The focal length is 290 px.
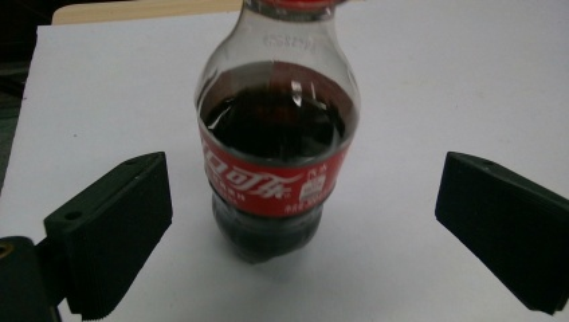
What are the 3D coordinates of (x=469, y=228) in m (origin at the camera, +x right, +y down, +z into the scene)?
(0.055, 0.020, 0.087)

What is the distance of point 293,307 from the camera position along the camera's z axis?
159mm

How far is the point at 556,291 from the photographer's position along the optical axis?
0.06 metres

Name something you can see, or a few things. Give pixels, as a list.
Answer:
- bottle [275,134]

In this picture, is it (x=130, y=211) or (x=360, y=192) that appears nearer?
(x=130, y=211)

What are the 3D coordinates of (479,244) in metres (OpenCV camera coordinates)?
(0.056, 0.024, 0.083)

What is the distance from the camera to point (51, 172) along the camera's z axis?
197 mm

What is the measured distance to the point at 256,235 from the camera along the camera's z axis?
13.7 cm

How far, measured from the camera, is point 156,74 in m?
0.27

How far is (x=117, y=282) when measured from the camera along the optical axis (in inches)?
2.72

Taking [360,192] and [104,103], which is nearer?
[360,192]

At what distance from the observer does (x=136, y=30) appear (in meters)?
0.32

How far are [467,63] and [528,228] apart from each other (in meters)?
0.33

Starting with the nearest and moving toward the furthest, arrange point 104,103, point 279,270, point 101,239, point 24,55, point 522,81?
point 101,239 → point 279,270 → point 104,103 → point 522,81 → point 24,55

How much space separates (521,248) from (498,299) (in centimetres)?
13.7

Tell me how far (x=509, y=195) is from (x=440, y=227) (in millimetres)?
140

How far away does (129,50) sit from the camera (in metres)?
0.29

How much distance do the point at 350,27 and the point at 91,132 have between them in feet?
1.00
